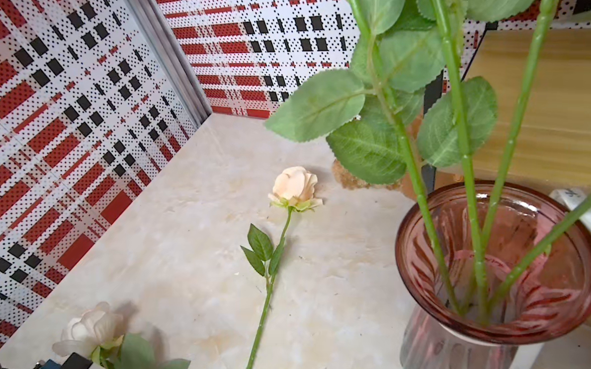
How far does the camera sit from the spot at pixel (549, 279)?
191 mm

Tell me how far into the scene the spot at pixel (94, 342) sits, measured from the camera.
430 mm

Give the 3D distance separating the spot at pixel (549, 279) and the spot at pixel (581, 166).
109 mm

How far into the scene is the spot at pixel (581, 166), counting from the camera?
254 mm

depth of the spot at pixel (380, 182)
204 mm

Between the spot at pixel (447, 57) and the spot at pixel (24, 265), how far is it?
732 mm

What's the depth to the spot at pixel (110, 149)?
695 mm

